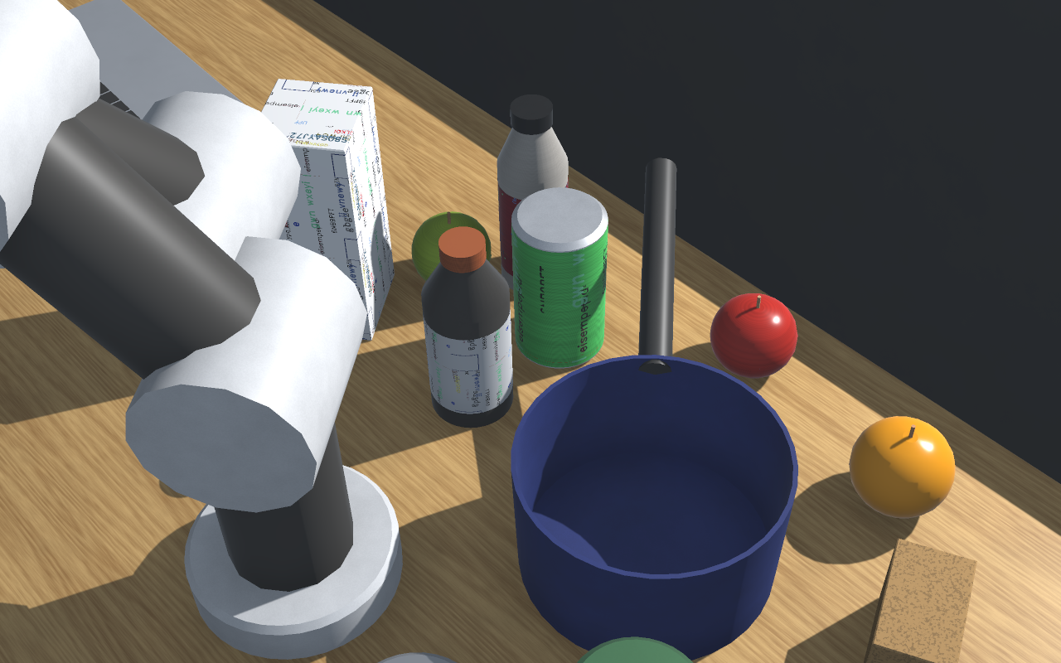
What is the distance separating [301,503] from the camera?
751 millimetres

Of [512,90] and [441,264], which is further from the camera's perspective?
[512,90]

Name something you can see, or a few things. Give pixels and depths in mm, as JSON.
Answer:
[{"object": "pot", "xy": [651, 482], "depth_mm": 896}]

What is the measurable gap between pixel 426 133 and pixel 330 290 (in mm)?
479

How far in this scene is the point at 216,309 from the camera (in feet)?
2.193

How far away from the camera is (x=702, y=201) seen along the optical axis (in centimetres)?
136.6

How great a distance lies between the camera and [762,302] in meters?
0.940

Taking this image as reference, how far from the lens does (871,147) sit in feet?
3.784

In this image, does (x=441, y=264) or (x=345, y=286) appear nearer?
(x=345, y=286)

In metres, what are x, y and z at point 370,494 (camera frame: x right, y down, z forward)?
(-0.102, 0.104, 0.854)

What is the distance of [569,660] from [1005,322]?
0.546 metres

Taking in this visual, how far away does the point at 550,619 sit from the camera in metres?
0.820

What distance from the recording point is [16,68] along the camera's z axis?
600mm

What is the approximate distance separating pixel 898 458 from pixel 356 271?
15.34 inches

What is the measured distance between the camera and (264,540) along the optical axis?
76.8cm

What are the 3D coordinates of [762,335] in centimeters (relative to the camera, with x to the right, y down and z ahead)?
(16.0, 0.3, 92.7)

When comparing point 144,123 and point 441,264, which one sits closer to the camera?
point 144,123

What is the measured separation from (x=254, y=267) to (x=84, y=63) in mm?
134
